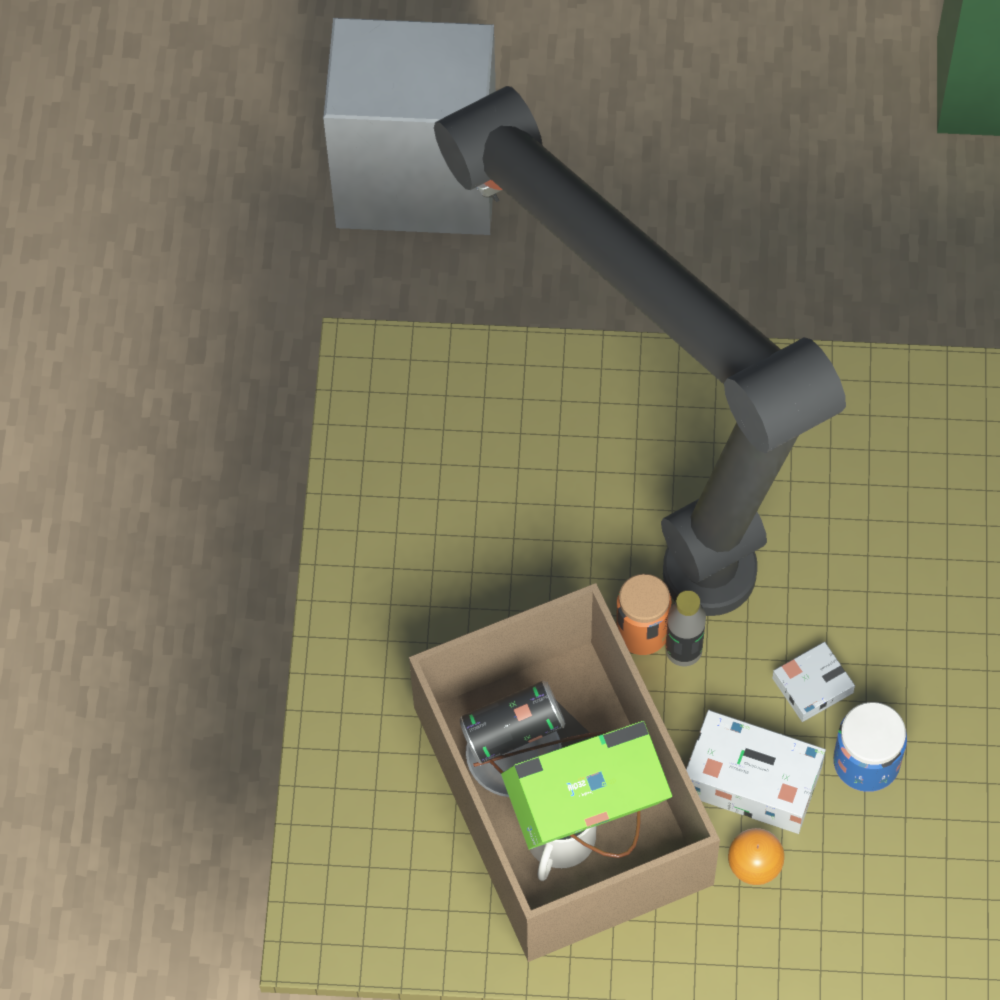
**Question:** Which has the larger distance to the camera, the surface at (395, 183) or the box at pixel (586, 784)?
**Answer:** the surface at (395, 183)

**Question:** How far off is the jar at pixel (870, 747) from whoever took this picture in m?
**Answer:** about 4.22 m

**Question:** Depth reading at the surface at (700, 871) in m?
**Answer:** about 4.18 m

